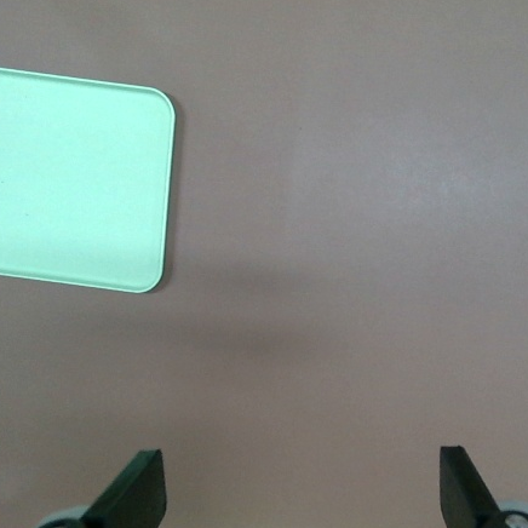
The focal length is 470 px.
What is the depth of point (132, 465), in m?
0.136
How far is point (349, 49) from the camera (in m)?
0.587
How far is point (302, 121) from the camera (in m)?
0.601
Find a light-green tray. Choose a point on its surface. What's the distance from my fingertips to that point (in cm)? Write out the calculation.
Where the fingertips would meet: pixel (302, 454), depth ≈ 16.4 cm
Light-green tray: pixel (57, 161), depth ≈ 61.2 cm
Forward = object depth − fingertip depth = 61.2 − 16.4 = 44.8 cm
Right of the fingertips ≈ -35.3 cm
Down from the fingertips ≈ -22.1 cm
Distance = √(forward² + right² + down²) = √(44.8² + (-35.3)² + (-22.1)²) = 61.2 cm
